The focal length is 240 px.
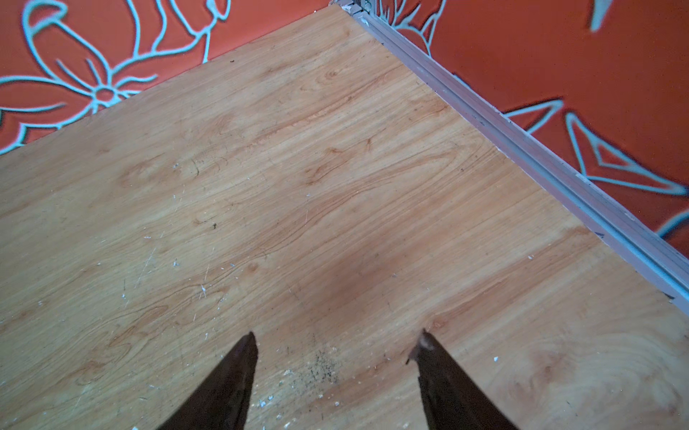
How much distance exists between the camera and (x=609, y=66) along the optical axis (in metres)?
0.209

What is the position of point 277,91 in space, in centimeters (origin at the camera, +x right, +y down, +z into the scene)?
(-7.9, -14.6, 32.4)

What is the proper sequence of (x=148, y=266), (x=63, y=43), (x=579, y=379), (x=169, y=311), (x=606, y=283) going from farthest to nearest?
1. (x=63, y=43)
2. (x=148, y=266)
3. (x=169, y=311)
4. (x=606, y=283)
5. (x=579, y=379)

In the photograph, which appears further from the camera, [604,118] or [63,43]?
[63,43]

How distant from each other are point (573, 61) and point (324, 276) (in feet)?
0.987

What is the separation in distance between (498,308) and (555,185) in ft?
0.547

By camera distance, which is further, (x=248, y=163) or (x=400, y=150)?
(x=248, y=163)

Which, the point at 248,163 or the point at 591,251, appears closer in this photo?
the point at 591,251

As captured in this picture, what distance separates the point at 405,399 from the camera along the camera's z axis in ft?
0.534

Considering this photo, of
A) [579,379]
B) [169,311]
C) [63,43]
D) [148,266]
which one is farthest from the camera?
[63,43]

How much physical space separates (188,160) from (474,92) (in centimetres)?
38.6

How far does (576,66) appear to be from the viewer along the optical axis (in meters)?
0.228

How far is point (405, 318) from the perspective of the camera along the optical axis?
18.5cm

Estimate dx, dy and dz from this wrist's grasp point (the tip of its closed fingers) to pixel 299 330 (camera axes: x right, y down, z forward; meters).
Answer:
(-0.028, 0.041, 0.096)

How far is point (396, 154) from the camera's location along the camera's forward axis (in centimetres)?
25.3

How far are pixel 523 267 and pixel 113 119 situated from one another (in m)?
0.518

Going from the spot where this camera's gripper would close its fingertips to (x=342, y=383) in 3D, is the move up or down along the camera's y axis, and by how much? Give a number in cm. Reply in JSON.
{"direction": "down", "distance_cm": 6.7}

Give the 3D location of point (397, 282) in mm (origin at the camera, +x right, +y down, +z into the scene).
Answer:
(49, 57, 197)

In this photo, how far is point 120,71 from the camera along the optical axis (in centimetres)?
36.8

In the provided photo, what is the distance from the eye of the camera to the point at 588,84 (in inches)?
8.90

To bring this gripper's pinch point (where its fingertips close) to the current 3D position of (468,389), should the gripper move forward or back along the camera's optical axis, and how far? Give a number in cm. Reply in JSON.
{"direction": "back", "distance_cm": 2.9}

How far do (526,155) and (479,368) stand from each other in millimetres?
233

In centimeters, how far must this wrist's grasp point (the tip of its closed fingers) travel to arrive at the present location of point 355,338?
10.0

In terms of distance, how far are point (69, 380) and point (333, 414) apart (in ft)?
0.719

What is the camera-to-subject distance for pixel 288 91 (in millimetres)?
322

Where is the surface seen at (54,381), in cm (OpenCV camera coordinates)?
(-23.2, 13.5, 19.9)

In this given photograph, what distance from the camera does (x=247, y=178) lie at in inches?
10.49
